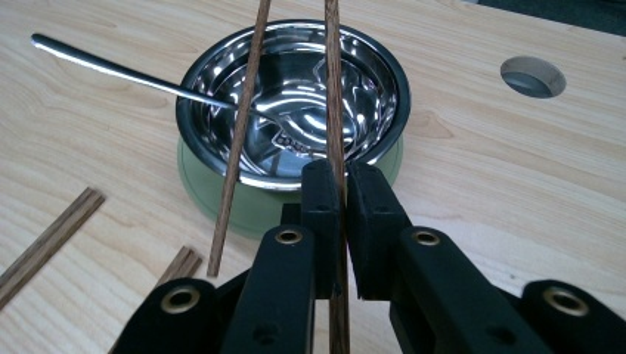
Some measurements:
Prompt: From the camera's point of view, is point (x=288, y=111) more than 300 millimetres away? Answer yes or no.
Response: no

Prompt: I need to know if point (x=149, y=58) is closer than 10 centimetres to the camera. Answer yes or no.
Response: no

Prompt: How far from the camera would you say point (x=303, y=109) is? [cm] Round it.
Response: 23 centimetres

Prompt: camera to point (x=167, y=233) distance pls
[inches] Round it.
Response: 8 inches

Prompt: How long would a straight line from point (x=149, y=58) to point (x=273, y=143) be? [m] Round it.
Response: 0.16 metres

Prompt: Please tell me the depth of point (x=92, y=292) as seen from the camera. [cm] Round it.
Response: 18 centimetres

